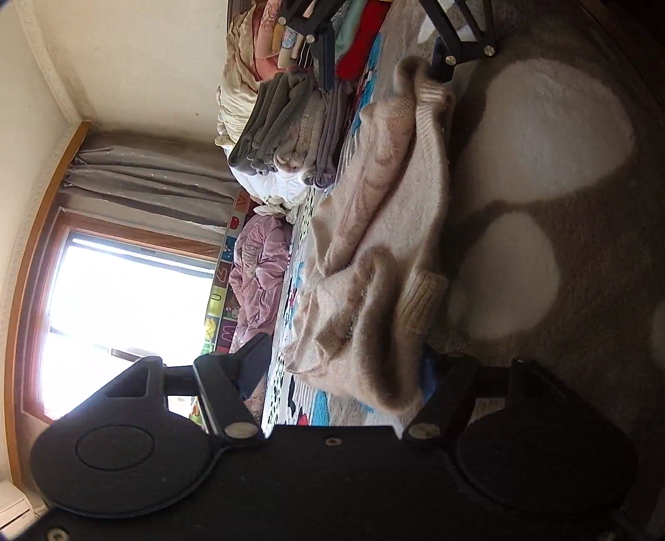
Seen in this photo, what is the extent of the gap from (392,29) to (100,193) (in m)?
2.244

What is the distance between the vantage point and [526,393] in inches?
2.75

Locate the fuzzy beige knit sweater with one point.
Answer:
(387, 233)

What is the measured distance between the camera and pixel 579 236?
0.264 ft

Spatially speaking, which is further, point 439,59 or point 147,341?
point 147,341

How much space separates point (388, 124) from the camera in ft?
0.629

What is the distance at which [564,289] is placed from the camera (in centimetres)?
8.3

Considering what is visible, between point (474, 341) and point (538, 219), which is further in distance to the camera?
point (474, 341)

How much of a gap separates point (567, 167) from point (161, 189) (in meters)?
2.233

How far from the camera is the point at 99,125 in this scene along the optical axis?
5.752ft

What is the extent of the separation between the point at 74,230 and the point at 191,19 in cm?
173.4

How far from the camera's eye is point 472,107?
156 mm

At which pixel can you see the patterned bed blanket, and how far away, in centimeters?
[553, 137], 9.5 centimeters

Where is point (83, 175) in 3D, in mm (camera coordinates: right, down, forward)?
(-1900, -703, 1700)

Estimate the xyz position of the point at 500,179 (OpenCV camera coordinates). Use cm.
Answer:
(7.7, -4.1, 12.5)

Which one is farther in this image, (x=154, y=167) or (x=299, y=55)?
(x=154, y=167)

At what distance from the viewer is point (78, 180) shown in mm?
1685

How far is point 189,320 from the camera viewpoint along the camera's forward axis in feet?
6.071

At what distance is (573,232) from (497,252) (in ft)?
0.125
